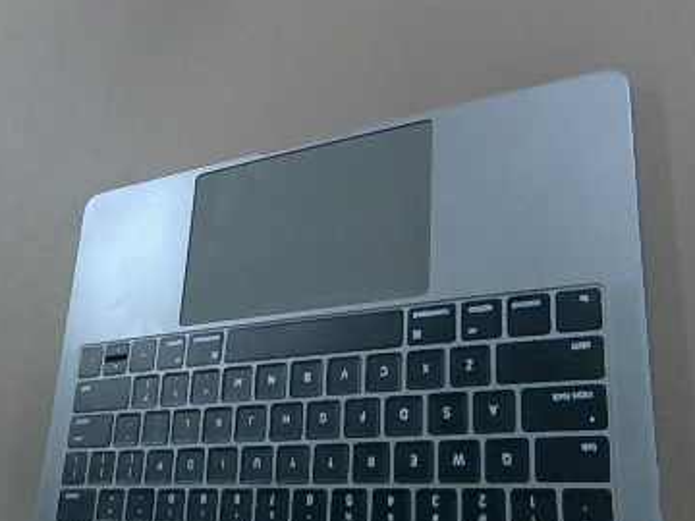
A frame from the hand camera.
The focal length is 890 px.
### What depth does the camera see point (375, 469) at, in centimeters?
Somewhere near 36.6 cm.

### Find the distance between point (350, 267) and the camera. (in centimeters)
About 40.5 cm from the camera.

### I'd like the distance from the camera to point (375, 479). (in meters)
About 0.364 m from the camera.

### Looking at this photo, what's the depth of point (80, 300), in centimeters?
Somewhere near 49.0 cm.

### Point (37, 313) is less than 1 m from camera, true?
yep

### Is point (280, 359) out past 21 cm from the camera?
yep

